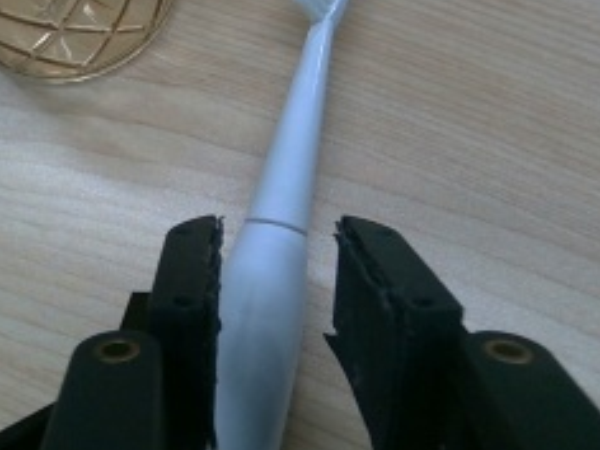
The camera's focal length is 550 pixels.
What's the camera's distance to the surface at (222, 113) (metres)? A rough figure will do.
0.15
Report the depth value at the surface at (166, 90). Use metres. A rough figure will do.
0.16
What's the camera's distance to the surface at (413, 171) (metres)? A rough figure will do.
0.15
